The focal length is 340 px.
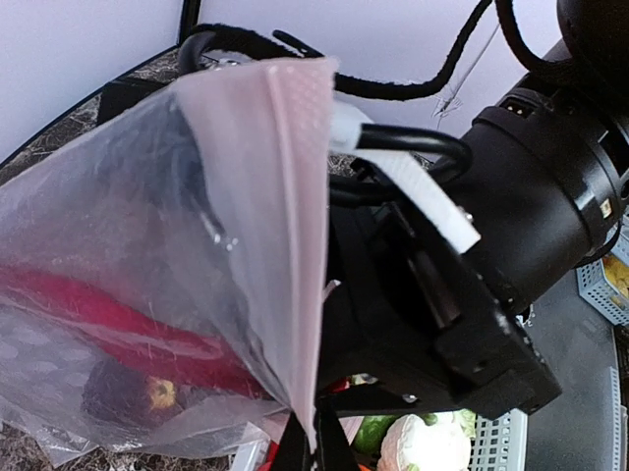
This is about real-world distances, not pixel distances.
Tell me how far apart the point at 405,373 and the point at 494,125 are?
0.075 m

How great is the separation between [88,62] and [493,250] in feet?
2.113

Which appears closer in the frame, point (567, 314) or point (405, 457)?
point (405, 457)

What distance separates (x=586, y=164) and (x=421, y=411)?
0.311ft

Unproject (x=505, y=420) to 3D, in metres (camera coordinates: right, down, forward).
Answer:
(0.206, 0.190, 0.270)

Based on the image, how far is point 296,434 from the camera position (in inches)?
2.85

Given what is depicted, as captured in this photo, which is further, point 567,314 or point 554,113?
point 567,314

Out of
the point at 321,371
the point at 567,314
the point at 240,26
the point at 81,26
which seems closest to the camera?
the point at 321,371

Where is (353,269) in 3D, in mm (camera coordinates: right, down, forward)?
(13, 9, 89)

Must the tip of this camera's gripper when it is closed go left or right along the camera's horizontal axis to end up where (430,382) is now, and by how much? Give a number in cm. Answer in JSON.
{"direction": "right", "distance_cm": 3.3}

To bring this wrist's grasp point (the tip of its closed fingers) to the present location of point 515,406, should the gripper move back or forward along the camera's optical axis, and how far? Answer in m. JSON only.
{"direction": "back", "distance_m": 0.019}

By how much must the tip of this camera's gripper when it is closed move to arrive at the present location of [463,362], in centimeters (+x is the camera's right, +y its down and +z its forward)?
(2.8, -3.0, -3.5)

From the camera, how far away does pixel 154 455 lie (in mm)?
243

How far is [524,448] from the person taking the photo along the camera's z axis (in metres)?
0.235

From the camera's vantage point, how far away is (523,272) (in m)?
0.074

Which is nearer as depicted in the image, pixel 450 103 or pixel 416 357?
pixel 416 357

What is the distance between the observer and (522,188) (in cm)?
7.3

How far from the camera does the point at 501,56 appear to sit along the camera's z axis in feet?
1.655

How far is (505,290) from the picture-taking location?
0.247 feet

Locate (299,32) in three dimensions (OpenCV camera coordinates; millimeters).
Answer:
(-14, -413, 597)

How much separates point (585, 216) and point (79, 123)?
593 millimetres

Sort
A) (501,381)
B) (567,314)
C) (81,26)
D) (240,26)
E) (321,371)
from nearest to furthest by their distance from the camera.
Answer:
(501,381) < (321,371) < (81,26) < (567,314) < (240,26)

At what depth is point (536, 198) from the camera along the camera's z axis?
0.232 feet

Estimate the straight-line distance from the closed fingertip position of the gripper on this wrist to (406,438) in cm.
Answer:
20.2

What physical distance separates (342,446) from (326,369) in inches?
0.89

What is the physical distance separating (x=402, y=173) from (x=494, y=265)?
0.035m

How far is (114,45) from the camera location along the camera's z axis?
486mm
